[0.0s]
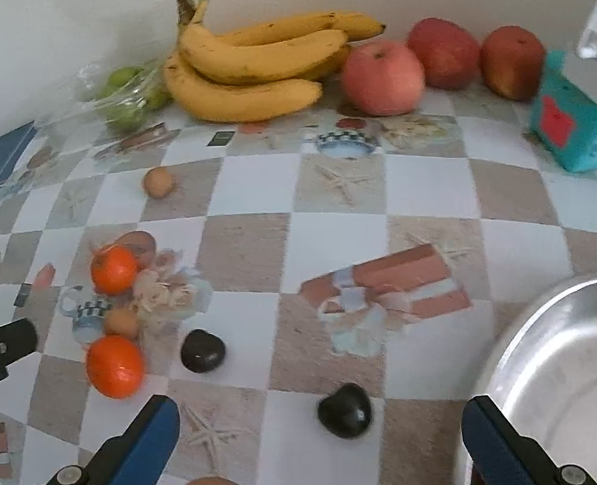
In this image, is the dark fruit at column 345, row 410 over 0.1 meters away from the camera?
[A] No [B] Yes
[B]
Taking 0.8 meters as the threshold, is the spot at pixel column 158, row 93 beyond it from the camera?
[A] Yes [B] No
[B]
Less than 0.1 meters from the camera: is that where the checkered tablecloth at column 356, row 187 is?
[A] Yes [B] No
[B]
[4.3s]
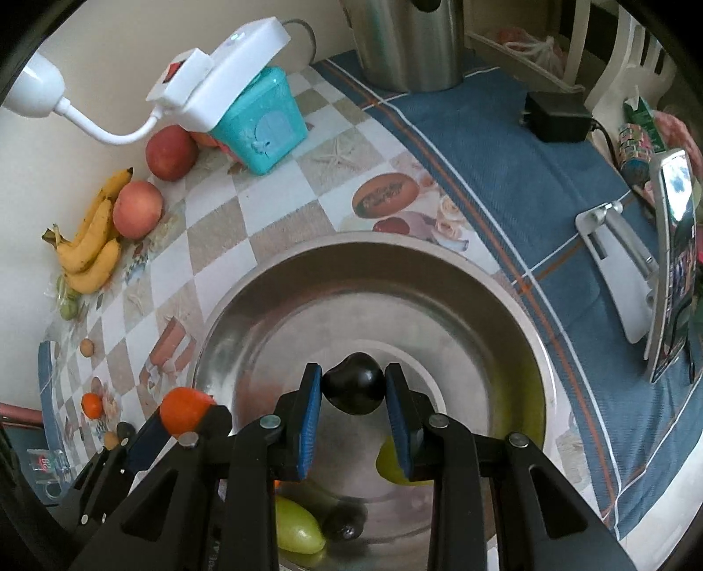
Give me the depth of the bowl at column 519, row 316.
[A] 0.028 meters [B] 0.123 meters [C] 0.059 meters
[B]
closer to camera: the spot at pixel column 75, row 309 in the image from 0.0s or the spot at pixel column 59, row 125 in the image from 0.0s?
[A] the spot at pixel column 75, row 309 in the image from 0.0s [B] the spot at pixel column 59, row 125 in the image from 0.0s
[A]
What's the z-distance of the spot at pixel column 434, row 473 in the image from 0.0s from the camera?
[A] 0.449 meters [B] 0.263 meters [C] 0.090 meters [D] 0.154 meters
[D]
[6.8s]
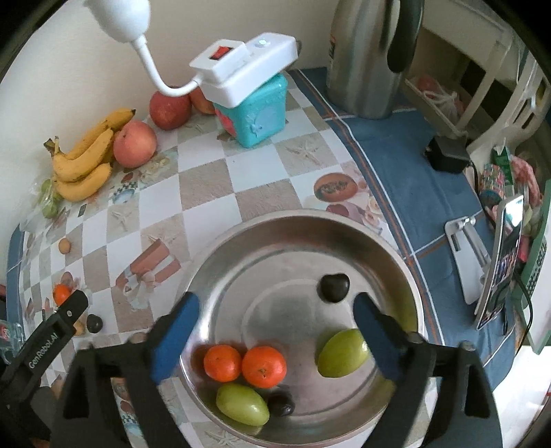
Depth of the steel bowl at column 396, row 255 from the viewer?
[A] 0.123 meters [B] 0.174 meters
[B]
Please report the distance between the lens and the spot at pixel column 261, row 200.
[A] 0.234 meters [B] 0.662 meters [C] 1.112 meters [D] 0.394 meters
[A]
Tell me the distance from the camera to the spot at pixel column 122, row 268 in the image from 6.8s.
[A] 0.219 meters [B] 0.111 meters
[A]
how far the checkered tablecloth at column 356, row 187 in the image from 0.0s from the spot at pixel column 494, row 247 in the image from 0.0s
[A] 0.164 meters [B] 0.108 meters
[B]
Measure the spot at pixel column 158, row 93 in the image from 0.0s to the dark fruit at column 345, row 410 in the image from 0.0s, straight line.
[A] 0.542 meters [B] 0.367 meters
[B]
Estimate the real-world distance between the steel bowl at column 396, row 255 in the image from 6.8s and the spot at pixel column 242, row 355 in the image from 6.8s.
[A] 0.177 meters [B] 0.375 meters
[A]
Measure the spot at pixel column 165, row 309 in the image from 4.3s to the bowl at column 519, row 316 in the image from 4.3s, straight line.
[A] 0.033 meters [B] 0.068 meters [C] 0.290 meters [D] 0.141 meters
[C]
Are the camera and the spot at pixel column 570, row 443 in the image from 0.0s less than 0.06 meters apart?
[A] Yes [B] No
[B]
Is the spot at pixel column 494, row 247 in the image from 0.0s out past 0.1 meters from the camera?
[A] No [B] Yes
[B]
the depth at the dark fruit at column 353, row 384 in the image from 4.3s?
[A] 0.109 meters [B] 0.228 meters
[A]
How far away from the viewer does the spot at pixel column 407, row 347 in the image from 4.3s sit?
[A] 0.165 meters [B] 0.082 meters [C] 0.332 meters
[A]
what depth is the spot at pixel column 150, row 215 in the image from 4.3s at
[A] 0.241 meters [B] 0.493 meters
[A]
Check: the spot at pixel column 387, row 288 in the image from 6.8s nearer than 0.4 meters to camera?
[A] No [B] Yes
[B]
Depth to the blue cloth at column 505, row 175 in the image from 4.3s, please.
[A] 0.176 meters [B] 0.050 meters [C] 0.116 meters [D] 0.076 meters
[A]
